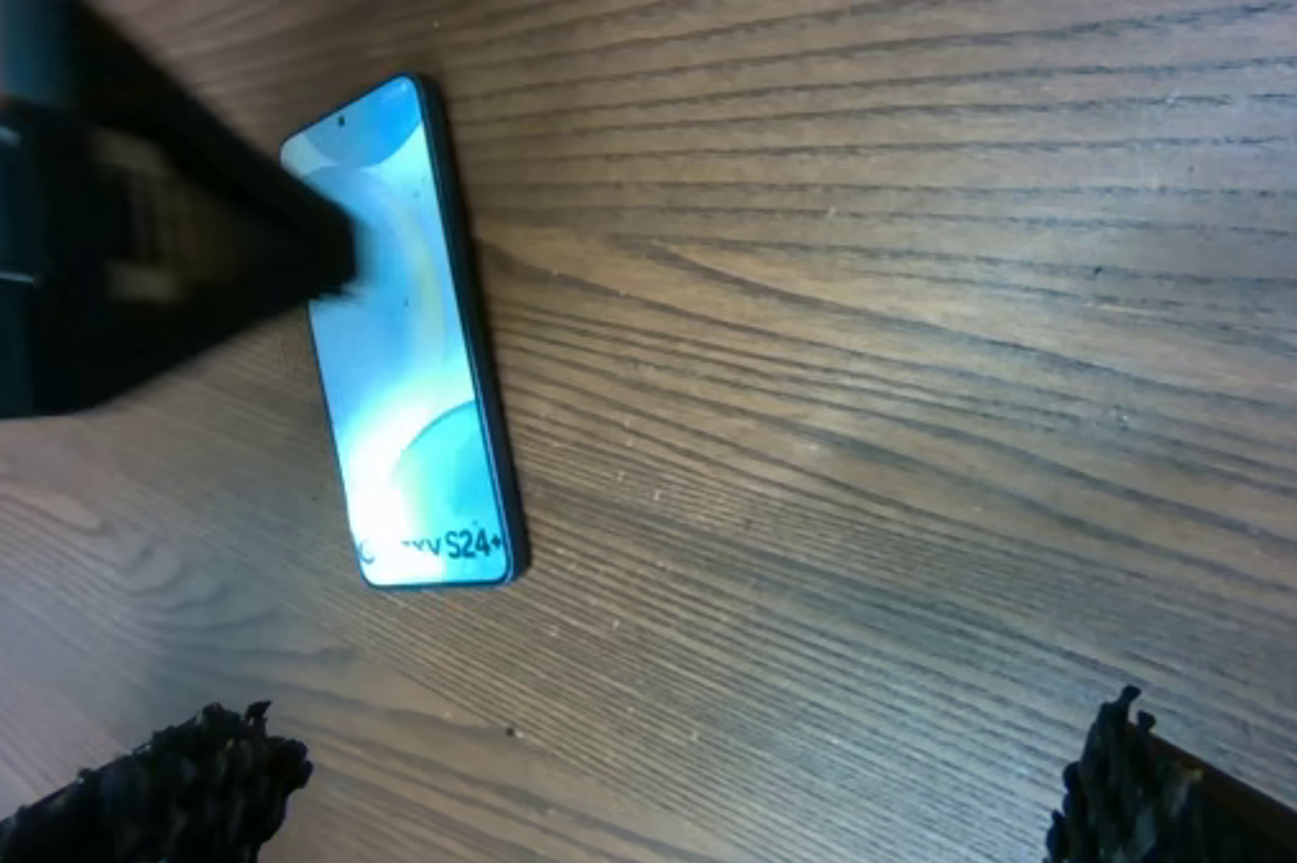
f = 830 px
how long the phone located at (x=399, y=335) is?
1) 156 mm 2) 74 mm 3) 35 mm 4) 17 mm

1) 156 mm

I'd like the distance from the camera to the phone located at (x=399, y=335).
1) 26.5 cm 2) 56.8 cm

1) 26.5 cm

